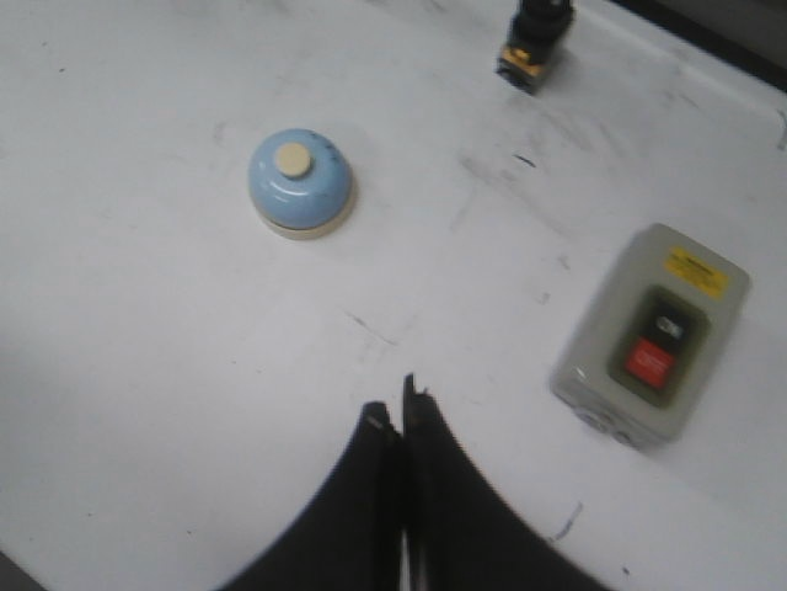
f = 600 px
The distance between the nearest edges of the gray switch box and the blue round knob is 0.14 m.
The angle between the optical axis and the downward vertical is 14°.
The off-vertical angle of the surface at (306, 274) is 90°.
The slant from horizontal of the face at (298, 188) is 30°.
